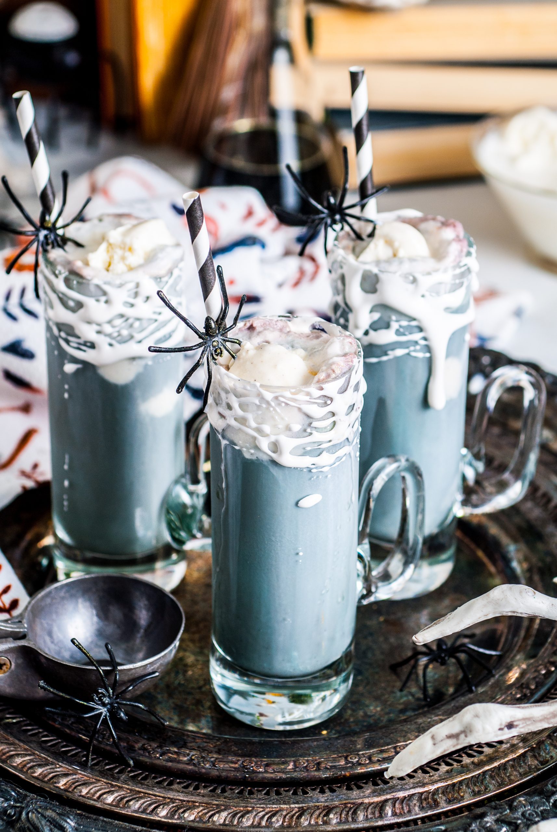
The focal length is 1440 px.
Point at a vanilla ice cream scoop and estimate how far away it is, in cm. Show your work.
Location: (130, 245)
Opposite edges: (89, 265), (167, 229)
Size in pixels = √((167 − 89)² + (265 − 229)²) = 86 px
Physical size ≈ 3.2 cm
Distance from the camera = focal length × physical size ÷ size in pixels = 1440 × 3.2 ÷ 86 = 53.6 cm
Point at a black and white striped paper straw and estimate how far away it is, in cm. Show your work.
Location: (362, 136)
Opposite edges: (356, 67), (370, 216)
Size in pixels = √((370 − 356)² + (216 − 67)²) = 150 px
Physical size ≈ 5.9 cm
Distance from the camera = focal length × physical size ÷ size in pixels = 1440 × 5.9 ÷ 150 = 56.6 cm
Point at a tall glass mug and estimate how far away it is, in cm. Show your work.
Location: (293, 522)
Opposite edges: (287, 729), (300, 319)
Size in pixels = √((300 − 287)² + (729 − 319)²) = 410 px
Physical size ≈ 14.2 cm
Distance from the camera = focal length × physical size ÷ size in pixels = 1440 × 14.2 ÷ 410 = 49.9 cm
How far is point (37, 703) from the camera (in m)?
0.521
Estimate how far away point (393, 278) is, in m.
0.531
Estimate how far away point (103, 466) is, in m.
0.554
